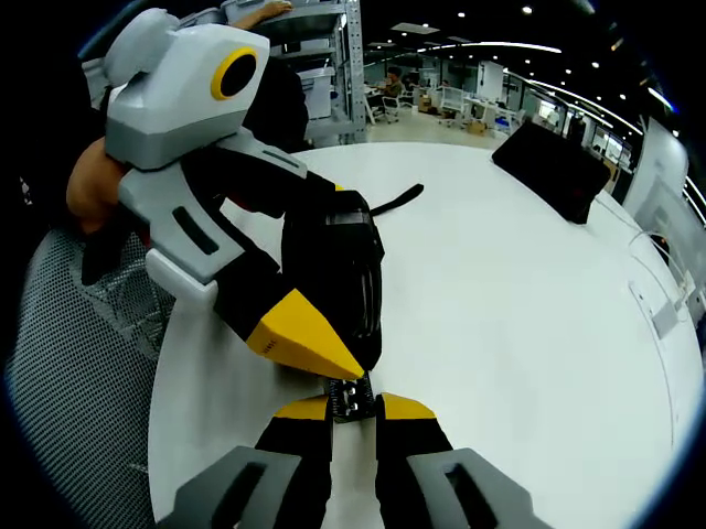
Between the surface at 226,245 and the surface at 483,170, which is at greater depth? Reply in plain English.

Between the surface at 483,170 and the surface at 226,245, the one that lies farther from the camera is the surface at 483,170.

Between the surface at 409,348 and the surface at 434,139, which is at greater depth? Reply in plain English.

Between the surface at 434,139 and the surface at 409,348, the one that lies farther from the camera is the surface at 434,139.

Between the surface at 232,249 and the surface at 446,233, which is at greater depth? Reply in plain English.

Between the surface at 446,233 and the surface at 232,249, the one that lies farther from the camera is the surface at 446,233.

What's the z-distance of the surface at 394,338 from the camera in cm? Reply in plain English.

The image puts the surface at 394,338 at a depth of 14.8 centimetres.

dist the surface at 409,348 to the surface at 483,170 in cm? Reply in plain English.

In the real scene, the surface at 409,348 and the surface at 483,170 are separated by 35.1 centimetres, point to point.

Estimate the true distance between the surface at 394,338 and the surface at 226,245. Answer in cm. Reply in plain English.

The direct distance between the surface at 394,338 and the surface at 226,245 works out to 11.3 centimetres.

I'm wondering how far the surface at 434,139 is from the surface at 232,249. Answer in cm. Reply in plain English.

The estimated distance from the surface at 434,139 to the surface at 232,249 is 320.8 centimetres.

